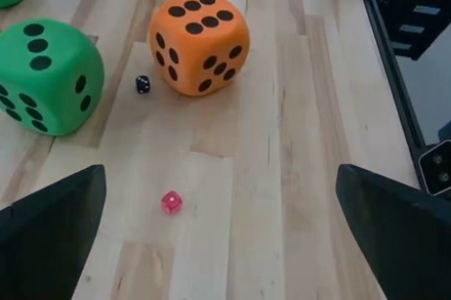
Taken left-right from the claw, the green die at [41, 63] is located 13.2 centimetres to the left.
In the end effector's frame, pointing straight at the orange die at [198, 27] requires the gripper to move up.
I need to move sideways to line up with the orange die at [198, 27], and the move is 0.7 centimetres to the left.
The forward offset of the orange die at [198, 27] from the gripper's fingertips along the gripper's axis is 22.5 centimetres.
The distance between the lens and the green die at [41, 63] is 26.3 centimetres.
